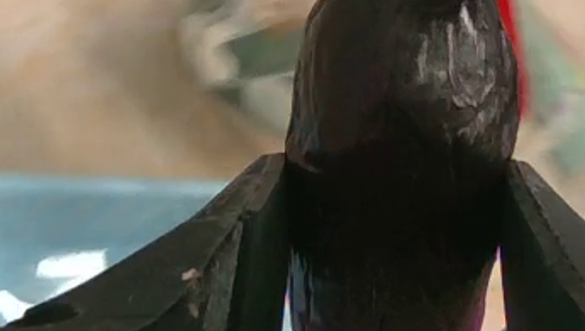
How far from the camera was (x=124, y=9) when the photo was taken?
390 millimetres

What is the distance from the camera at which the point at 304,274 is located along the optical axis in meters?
0.146

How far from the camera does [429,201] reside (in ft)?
0.405

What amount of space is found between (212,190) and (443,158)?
0.188m

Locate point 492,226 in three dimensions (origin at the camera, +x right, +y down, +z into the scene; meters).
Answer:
(0.037, 0.011, 0.132)

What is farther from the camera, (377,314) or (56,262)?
(56,262)

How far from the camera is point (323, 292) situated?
0.143 m

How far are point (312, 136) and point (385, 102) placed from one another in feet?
0.057

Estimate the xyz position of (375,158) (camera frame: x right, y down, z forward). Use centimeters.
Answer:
(1.4, -0.1, 12.1)

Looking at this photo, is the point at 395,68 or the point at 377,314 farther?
the point at 377,314

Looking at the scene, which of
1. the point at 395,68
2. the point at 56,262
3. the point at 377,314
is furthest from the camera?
the point at 56,262

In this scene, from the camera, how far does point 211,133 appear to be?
40.2cm

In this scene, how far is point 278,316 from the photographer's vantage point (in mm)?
134

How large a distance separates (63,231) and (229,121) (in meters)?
0.124

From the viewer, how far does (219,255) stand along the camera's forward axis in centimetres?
9.7

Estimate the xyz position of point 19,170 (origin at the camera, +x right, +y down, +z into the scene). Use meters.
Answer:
(-0.119, 0.001, 0.343)

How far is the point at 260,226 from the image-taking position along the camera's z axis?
0.115 metres

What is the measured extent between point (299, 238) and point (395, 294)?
21 millimetres

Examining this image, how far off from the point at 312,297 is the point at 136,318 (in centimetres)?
7.2

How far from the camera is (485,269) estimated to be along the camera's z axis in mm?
137

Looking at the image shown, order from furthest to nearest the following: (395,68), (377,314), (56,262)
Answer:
(56,262)
(377,314)
(395,68)

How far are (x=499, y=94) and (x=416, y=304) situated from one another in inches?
1.67
